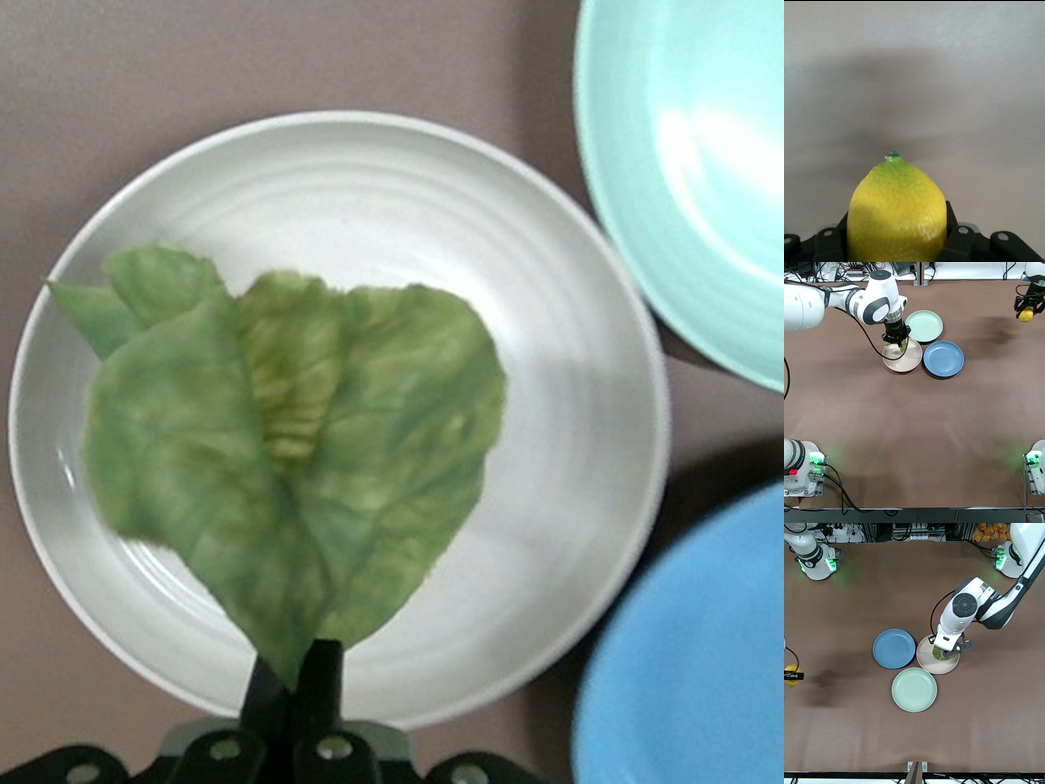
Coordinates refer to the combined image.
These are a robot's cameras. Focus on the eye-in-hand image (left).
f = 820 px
(1) Need the farther of the lettuce at (x=294, y=442) and pixel (x=482, y=743) from the camera.
Solution: Farther: pixel (x=482, y=743)
(2) Less than 0.1 meters between the lens and pixel (x=82, y=608)? True or false?
Solution: false
(3) Estimate the camera's range to pixel (x=276, y=511). Round it.
Solution: Somewhere near 0.15 meters.
(4) Could you figure out which of pixel (x=261, y=135) and pixel (x=129, y=536) is farther away?
Solution: pixel (x=261, y=135)
(5) Checking: how far is pixel (x=596, y=549) from my camera right now? Round it.
Solution: 0.26 meters.
